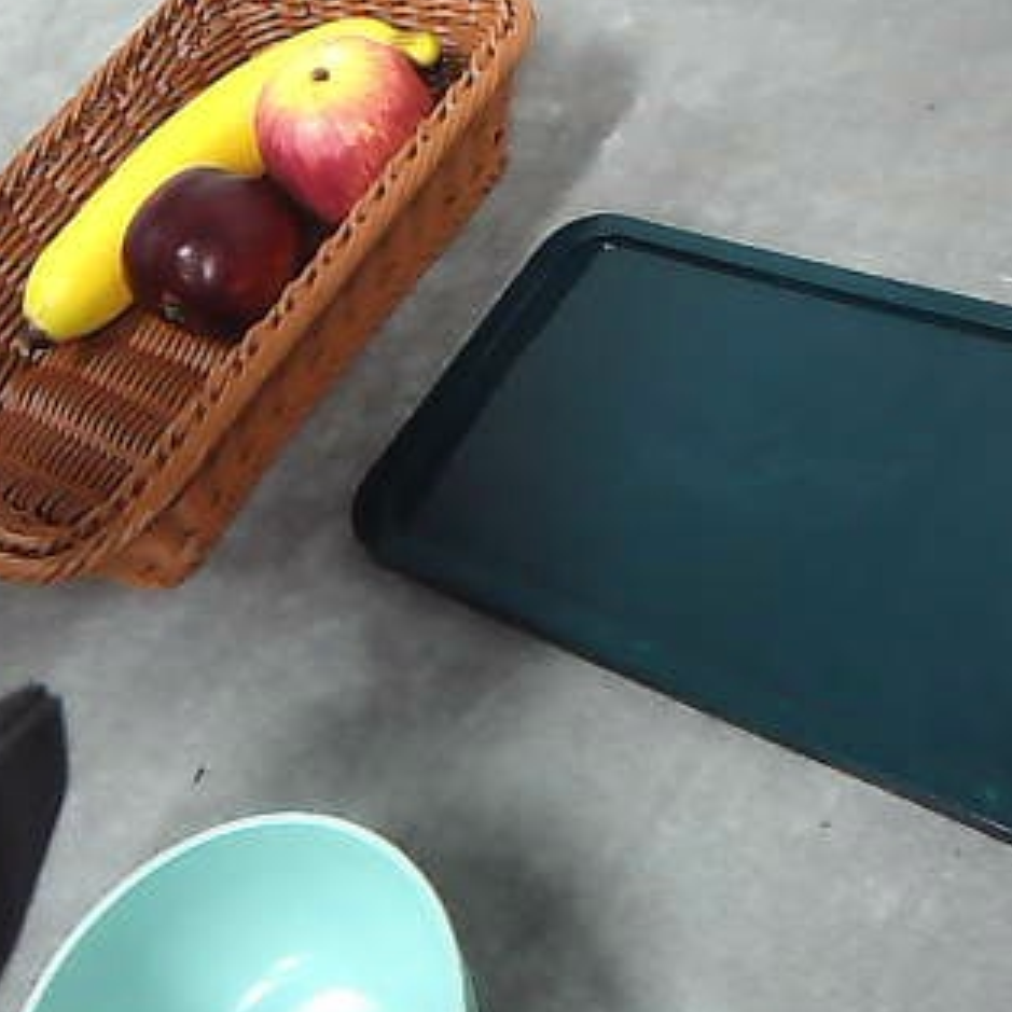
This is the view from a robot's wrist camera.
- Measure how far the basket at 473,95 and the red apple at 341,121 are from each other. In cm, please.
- 5.0cm
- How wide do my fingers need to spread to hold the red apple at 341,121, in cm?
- 6.9cm
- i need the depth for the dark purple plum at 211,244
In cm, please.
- 52.7cm
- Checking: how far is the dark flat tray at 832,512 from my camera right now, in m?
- 0.447m
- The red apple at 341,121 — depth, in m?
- 0.536m
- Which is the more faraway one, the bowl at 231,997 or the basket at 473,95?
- the basket
